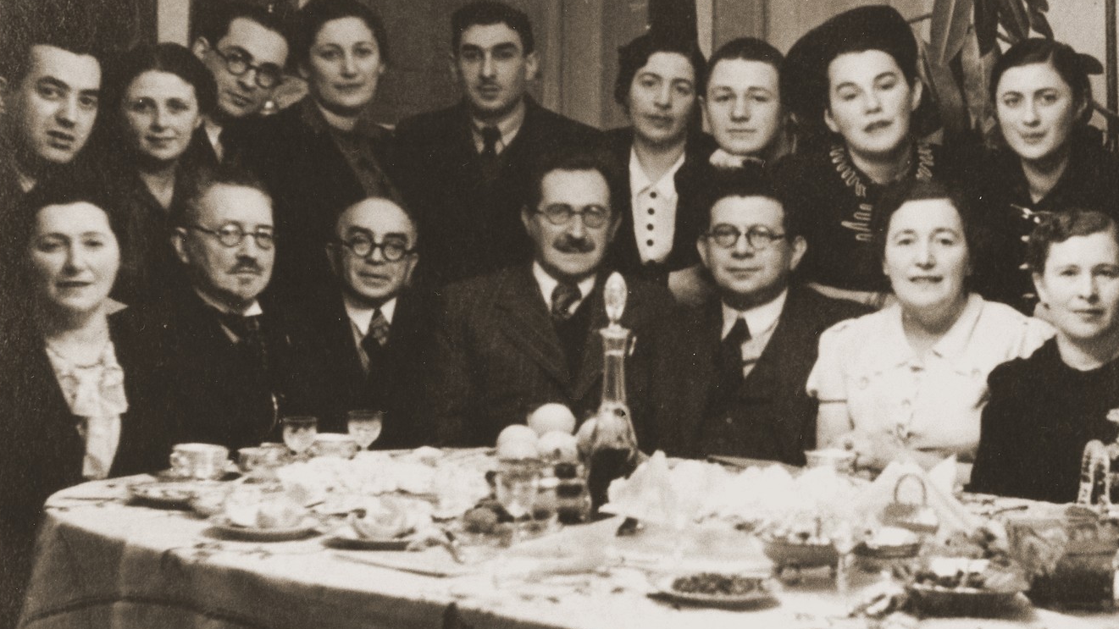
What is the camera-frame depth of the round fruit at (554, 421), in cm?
305.1
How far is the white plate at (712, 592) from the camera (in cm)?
225.8
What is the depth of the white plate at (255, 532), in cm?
271.9
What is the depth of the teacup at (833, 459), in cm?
293.9
